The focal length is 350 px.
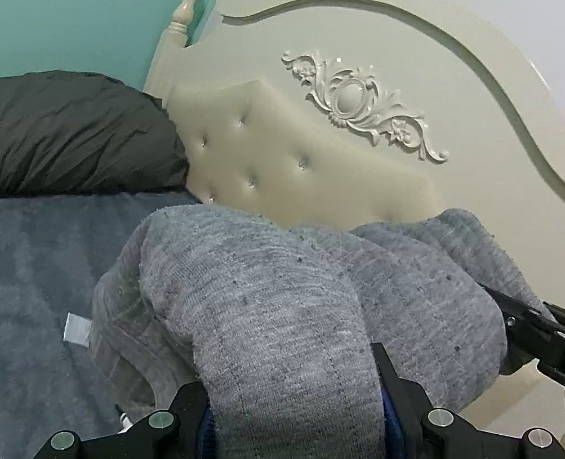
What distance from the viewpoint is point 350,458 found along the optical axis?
71 mm

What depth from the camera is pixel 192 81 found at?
84.5 cm

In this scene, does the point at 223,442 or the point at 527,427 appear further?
the point at 527,427

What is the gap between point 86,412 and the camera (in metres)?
0.330

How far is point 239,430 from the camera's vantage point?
0.236 feet

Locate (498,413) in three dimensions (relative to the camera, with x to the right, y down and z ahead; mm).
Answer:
(334, 280, 405)

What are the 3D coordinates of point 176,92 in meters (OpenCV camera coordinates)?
(-0.297, -0.385, 0.882)

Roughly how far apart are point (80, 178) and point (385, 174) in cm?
60.0

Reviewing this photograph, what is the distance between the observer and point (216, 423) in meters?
0.076

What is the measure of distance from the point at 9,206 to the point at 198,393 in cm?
69.8

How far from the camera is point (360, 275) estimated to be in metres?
0.124

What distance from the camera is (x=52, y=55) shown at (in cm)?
72.9

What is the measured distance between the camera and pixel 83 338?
16.36 inches

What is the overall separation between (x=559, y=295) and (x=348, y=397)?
0.459m

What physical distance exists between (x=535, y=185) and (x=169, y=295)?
47.2 cm

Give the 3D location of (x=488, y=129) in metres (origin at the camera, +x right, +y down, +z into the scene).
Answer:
(0.284, -0.146, 0.411)

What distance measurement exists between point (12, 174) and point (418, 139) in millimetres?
740

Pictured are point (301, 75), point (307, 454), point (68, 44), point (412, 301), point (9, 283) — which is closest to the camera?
point (307, 454)

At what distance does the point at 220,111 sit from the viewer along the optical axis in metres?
0.752

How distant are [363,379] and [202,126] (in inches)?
31.50

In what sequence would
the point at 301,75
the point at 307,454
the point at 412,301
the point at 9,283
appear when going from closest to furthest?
1. the point at 307,454
2. the point at 412,301
3. the point at 9,283
4. the point at 301,75

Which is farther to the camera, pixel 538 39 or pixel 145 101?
pixel 145 101

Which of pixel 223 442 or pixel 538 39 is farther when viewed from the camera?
pixel 538 39
